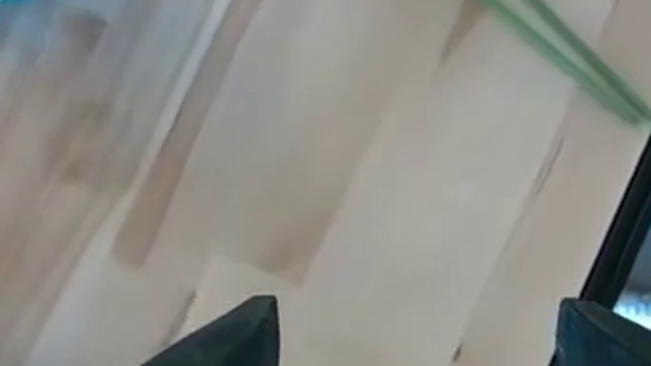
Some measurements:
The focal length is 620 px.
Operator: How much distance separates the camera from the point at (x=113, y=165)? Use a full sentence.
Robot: The photo places the point at (x=113, y=165) at a depth of 294 mm.
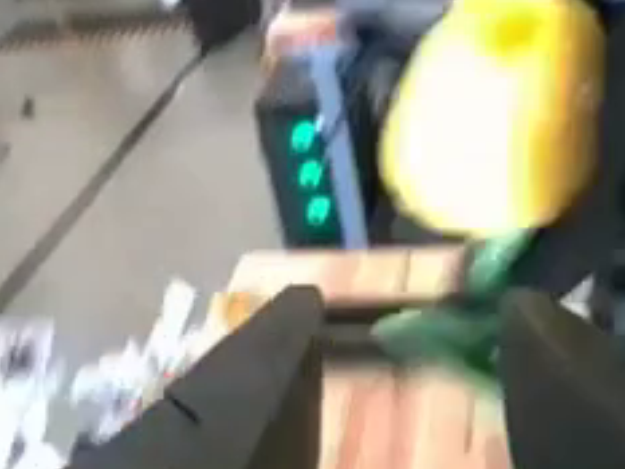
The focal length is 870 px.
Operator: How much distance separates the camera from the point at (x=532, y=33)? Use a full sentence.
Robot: The photo places the point at (x=532, y=33) at a depth of 147 mm.
